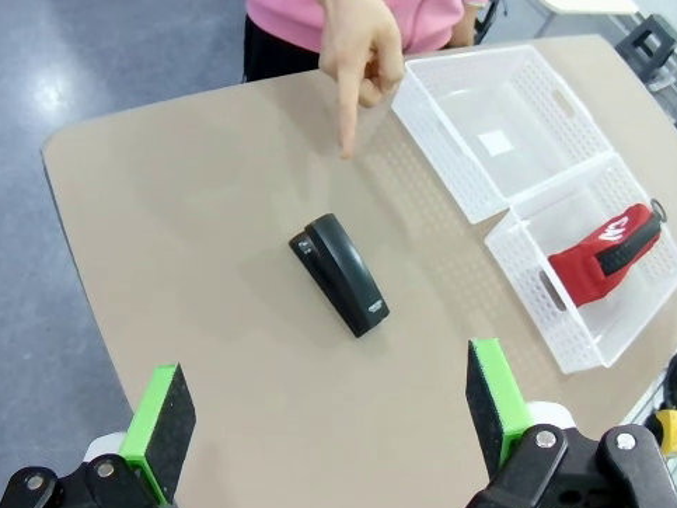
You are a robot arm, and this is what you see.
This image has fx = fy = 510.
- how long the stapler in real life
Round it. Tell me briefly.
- I'd say 11 cm.
